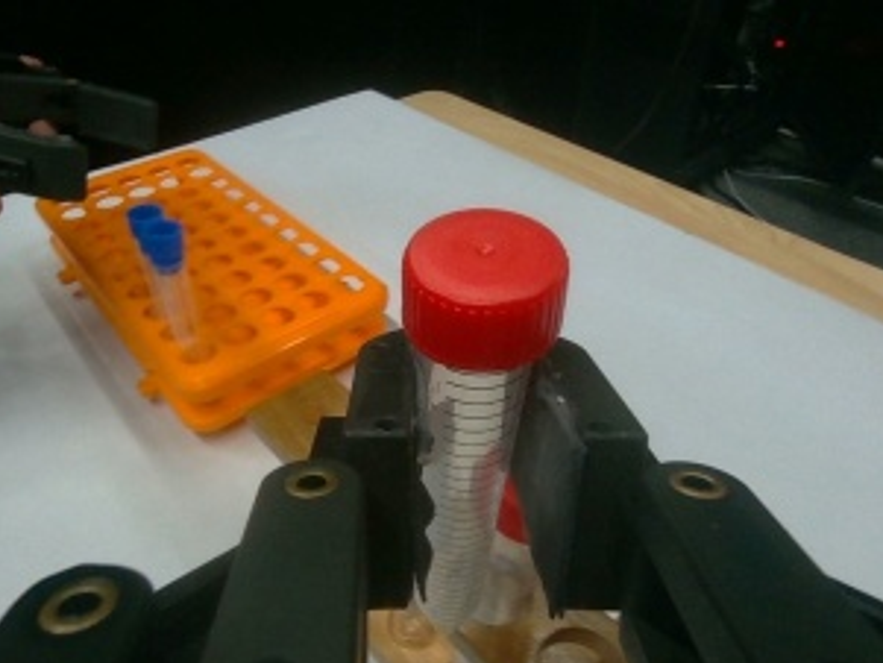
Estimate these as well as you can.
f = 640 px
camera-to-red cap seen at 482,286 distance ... 6.5 centimetres.
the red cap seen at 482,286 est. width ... 1.7 centimetres.
